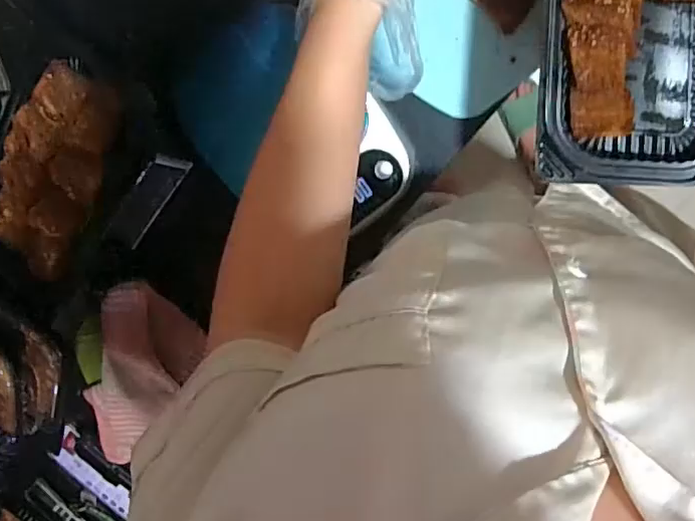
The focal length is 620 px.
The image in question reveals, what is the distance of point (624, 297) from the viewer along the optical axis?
0.25 meters

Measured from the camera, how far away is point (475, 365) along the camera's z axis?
227 millimetres

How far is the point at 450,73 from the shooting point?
48.7 cm

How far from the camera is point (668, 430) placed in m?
0.21

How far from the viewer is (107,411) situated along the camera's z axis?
2.109 feet

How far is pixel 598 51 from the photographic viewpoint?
1.129 feet

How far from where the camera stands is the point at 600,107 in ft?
1.19

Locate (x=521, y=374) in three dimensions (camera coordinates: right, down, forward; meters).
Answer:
(0.065, 0.044, 0.227)

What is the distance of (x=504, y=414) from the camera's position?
215 millimetres

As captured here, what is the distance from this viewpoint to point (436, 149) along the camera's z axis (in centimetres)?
51.2
